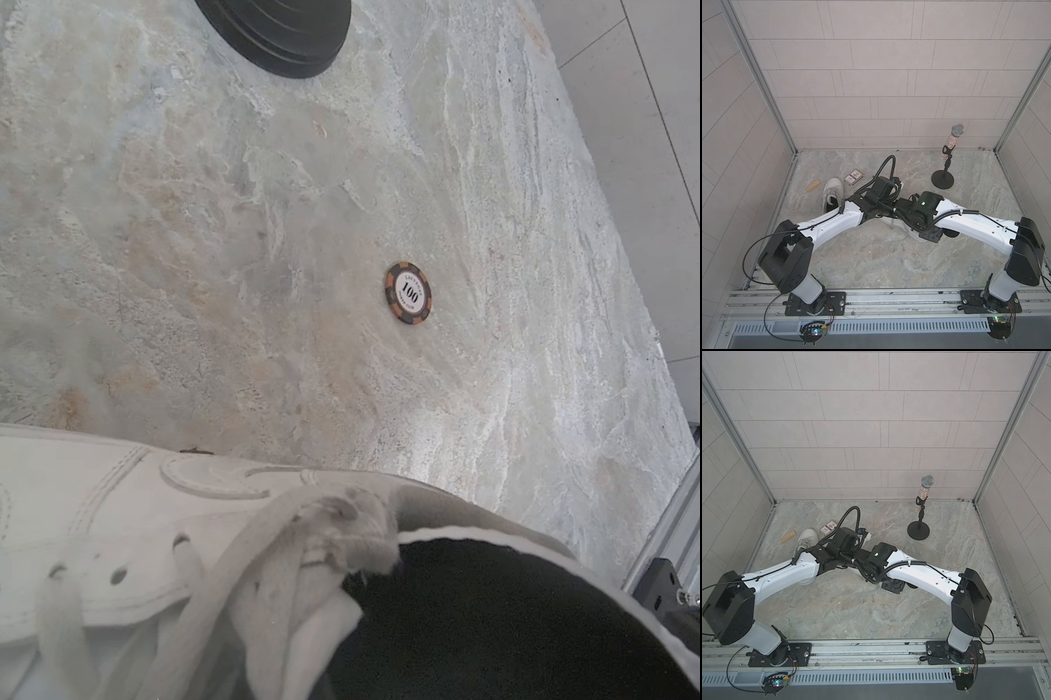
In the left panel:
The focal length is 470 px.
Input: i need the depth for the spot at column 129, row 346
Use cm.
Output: The depth is 19.8cm.
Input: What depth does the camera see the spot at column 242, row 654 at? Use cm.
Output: It's roughly 7.7cm from the lens.
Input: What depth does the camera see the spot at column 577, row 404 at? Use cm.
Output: Around 42.8cm.
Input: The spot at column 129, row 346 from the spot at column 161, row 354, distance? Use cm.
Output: Somewhere around 1.5cm.
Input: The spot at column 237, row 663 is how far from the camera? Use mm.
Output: Approximately 76mm.
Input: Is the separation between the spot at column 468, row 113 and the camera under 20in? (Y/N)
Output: Y.
